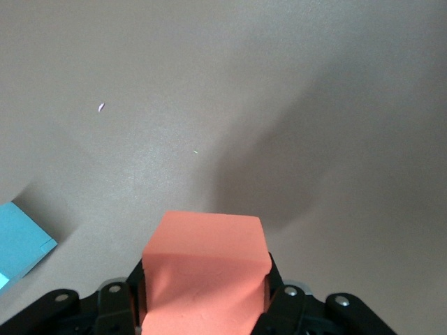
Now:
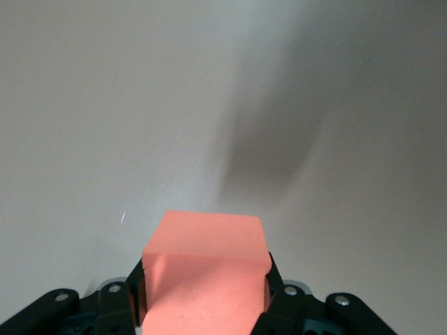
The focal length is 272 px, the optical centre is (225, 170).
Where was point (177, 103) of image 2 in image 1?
out of view
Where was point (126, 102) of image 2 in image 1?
out of view
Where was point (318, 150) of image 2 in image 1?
[371, 95]
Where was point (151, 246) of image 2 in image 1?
moved
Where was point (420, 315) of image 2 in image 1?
[410, 321]
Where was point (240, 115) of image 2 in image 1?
[295, 19]
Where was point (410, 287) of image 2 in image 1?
[411, 288]
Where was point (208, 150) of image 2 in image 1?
[240, 51]
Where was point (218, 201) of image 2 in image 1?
[232, 121]
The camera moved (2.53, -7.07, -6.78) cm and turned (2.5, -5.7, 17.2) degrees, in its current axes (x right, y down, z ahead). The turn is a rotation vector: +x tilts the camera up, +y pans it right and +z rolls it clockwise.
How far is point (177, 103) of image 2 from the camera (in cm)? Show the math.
In image 1: out of view, so can't triangulate
Estimated depth ≈ 29.1 cm
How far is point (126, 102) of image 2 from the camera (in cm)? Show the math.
In image 1: out of view, so can't triangulate
Estimated depth ≈ 29.4 cm
